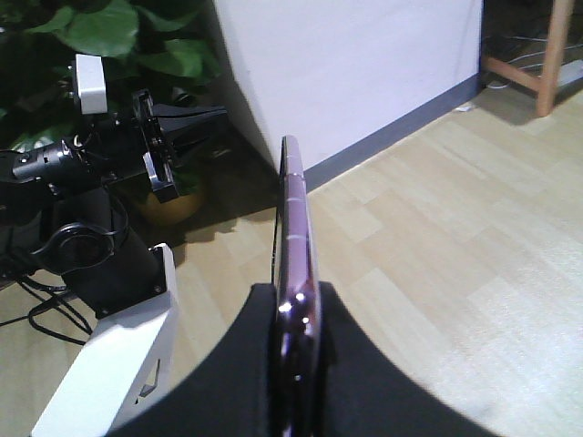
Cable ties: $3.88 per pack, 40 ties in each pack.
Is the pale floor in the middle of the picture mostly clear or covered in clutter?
The pale floor is mostly clear.
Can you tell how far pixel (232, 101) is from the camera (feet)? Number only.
5.5
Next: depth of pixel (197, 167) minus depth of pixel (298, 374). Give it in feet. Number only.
5.0
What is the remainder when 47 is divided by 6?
The remainder is 5.
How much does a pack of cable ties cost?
A pack of cable ties costs $3.88.
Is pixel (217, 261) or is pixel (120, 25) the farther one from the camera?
pixel (217, 261)
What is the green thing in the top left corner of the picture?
A leafy plant
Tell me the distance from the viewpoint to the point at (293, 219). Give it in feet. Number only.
0.5
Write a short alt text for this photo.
A shiny dark gripper points out over a pale wood-look floor, with black equipment and green leaves off to the left.
